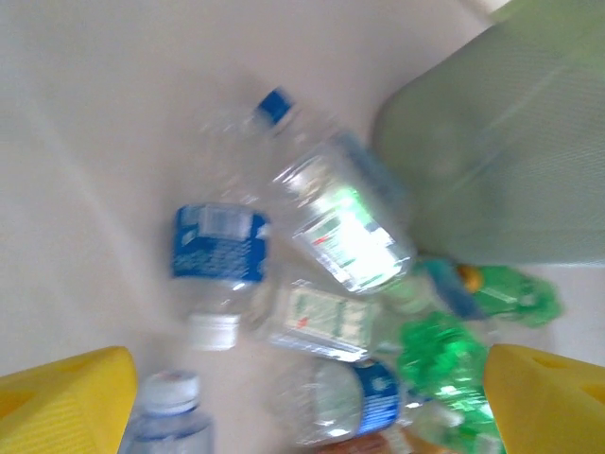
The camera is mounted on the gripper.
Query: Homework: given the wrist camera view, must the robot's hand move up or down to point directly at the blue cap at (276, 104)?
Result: Up
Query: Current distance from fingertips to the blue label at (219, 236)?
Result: 5.7 inches
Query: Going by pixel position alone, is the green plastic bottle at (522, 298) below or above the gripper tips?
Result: Above
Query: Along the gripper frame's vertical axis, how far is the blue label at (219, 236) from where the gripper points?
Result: 1.2 inches down
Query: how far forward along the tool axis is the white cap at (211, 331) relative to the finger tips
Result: 4.5 inches
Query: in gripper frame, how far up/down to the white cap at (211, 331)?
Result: 3.5 inches down
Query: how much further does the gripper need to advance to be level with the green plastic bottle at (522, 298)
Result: 9.8 inches
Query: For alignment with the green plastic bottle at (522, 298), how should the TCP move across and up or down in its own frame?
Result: 9.0 inches right / 6.5 inches down
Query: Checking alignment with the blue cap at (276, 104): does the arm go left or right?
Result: Left
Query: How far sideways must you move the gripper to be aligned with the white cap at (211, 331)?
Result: 2.4 inches left
